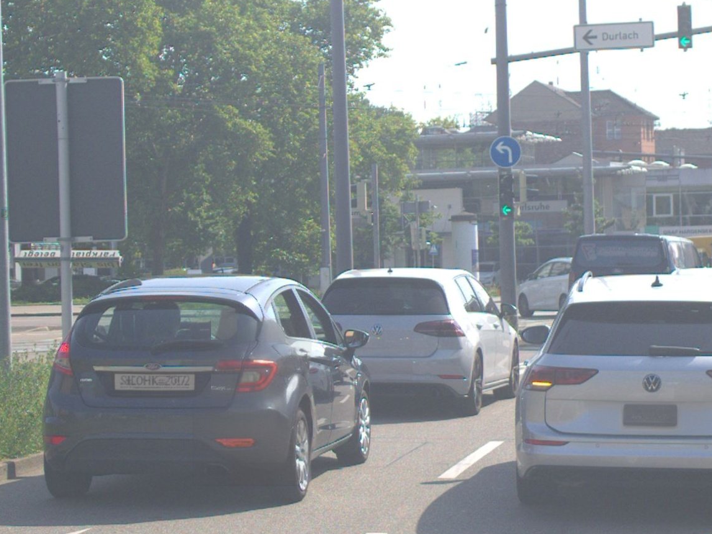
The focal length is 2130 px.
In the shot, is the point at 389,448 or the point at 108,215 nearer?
the point at 389,448

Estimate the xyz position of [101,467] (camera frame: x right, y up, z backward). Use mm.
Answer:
(-1564, -1221, -13024)

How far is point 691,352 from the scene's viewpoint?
12234 mm

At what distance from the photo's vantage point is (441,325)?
20.1 metres

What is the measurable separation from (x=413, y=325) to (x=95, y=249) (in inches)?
133

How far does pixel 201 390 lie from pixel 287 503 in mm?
885

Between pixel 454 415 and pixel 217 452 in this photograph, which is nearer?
pixel 217 452

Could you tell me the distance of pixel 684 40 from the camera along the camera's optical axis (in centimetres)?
3979

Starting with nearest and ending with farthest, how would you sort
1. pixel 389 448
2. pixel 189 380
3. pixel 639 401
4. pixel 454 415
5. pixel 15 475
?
pixel 639 401, pixel 189 380, pixel 15 475, pixel 389 448, pixel 454 415

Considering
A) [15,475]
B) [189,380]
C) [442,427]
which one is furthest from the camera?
[442,427]

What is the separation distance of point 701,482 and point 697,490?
0.07m

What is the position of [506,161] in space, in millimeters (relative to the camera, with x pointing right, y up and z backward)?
(2813, 1956, -39978)

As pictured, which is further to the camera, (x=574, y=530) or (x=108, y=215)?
(x=108, y=215)

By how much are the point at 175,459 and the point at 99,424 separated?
1.74 feet

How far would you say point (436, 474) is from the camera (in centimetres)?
1533

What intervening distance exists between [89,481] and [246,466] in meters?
1.32

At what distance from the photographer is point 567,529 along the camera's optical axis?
12.2m

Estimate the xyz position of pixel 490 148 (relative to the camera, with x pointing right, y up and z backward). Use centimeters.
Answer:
(252, 221, -3989)

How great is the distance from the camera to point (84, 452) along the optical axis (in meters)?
13.0

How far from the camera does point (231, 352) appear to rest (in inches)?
506

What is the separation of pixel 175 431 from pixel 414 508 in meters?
1.61

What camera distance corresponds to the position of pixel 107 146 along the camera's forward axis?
2111 cm

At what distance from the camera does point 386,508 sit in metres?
13.3
